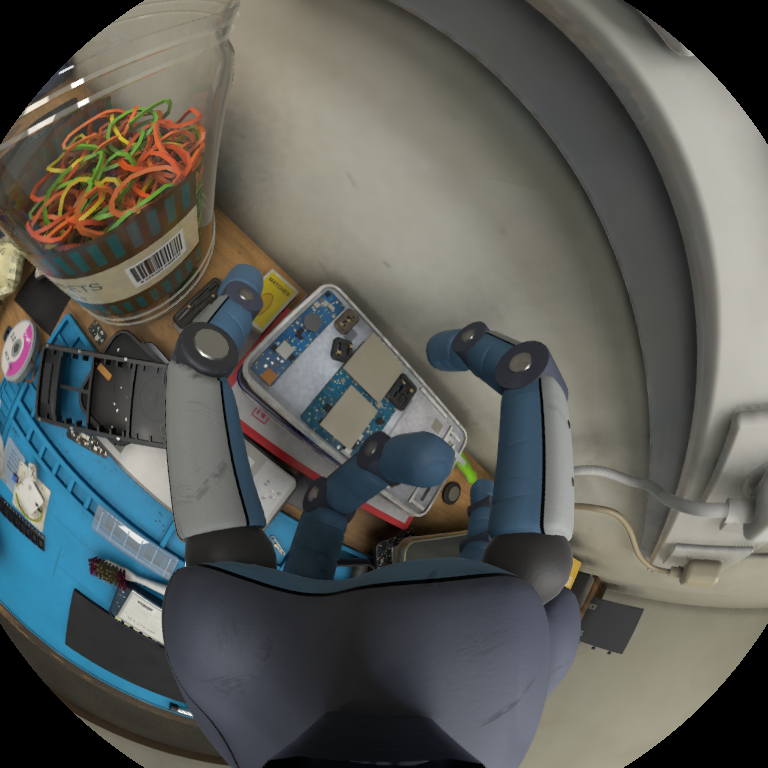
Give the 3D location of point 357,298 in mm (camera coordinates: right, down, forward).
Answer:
(-16, -52, 161)

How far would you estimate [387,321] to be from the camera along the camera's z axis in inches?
6.44

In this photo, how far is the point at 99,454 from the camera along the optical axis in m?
0.099

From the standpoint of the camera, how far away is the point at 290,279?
0.181 metres

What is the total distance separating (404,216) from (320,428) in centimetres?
10.8

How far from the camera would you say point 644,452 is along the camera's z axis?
10.8 centimetres

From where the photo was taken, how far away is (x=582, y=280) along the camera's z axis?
2.91 inches

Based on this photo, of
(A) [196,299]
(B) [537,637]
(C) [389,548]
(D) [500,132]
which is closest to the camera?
(B) [537,637]

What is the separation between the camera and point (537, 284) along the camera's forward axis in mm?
88

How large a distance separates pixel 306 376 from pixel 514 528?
0.119 meters

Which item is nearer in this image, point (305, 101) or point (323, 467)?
point (305, 101)

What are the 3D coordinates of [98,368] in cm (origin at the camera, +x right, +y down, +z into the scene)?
(-16.7, -0.9, 9.6)

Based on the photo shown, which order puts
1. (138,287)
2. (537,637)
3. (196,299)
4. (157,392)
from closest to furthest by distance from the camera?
(537,637) < (138,287) < (157,392) < (196,299)

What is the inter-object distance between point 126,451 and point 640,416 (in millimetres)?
285

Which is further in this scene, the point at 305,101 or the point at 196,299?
the point at 196,299

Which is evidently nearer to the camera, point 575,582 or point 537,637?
point 537,637

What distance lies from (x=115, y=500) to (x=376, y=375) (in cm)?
19.3

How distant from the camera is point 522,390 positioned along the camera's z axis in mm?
62

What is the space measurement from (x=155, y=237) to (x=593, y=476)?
0.296m

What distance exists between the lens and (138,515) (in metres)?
0.109

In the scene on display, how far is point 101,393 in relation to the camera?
0.323 ft

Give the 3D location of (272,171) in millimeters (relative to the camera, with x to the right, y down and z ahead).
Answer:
(-58, -110, 103)
